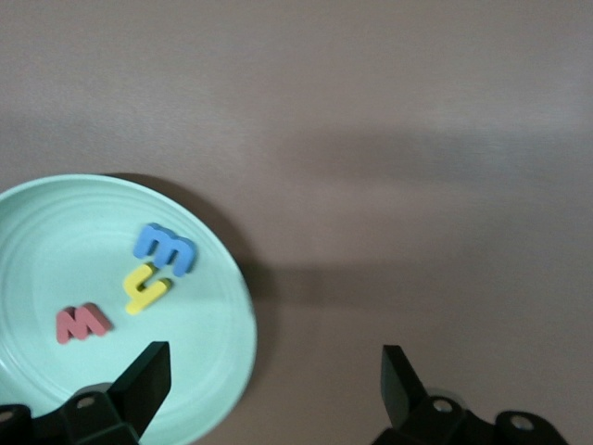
Input: Could you estimate how far the green plate at (223, 371) is from the camera (millimetres)?
Output: Roughly 248 mm from the viewpoint.
Input: How far back from the lens is point (184, 116) (millimetres)?
Output: Close to 224 mm.
Input: how far behind point (15, 411), depth-wise, is point (226, 165) (millimetres)?
Output: It's 132 mm deeper.
Input: Checking: how far is the green plate at (223, 371) from point (315, 111) (millimetres)?
Output: The distance is about 185 mm.
Input: What's the distance from my viewpoint to point (273, 137) (millimetres)?
Output: Somewhere near 227 mm.
Input: How far away does point (271, 26) sit from the point where this was shot (millimetres)?
Output: That's 213 mm.
